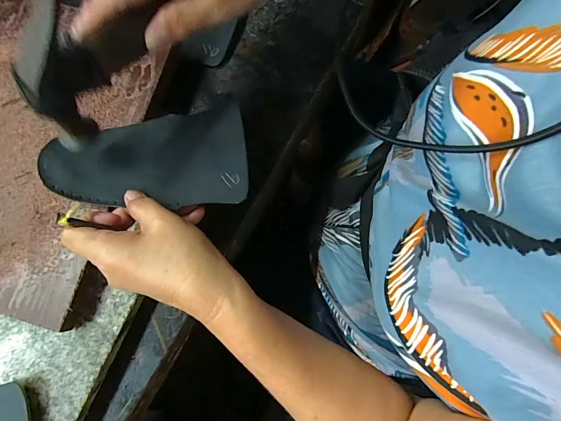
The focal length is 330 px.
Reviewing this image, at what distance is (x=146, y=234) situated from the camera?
0.739 feet

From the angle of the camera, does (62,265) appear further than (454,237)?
Yes

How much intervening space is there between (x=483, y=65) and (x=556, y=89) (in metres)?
0.045

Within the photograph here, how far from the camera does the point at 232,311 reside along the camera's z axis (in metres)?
0.221

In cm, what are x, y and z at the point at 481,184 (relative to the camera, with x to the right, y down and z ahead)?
(13.0, -1.6, 22.5)

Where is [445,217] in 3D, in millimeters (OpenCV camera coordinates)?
(110, 6, 229)

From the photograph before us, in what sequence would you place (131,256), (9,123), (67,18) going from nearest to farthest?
(131,256)
(9,123)
(67,18)

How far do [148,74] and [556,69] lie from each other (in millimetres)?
295

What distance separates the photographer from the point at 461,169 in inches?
9.38

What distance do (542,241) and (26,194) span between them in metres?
0.364

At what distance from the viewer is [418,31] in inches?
34.50

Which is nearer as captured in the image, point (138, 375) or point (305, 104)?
point (138, 375)

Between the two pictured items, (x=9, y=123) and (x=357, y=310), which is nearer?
(x=9, y=123)

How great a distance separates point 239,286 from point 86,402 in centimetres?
17.1

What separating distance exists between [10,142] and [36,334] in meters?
0.169

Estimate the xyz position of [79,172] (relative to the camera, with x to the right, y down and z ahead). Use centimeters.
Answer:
(-16.6, -3.1, 26.9)

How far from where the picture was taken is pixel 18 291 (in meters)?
0.255

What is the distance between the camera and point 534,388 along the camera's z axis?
15.5 cm

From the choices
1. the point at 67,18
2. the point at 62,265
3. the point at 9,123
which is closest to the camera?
the point at 62,265

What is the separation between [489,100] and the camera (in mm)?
223

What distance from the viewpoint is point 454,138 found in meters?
0.244

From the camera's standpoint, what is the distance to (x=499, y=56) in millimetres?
215

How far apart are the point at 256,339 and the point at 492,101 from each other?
217mm
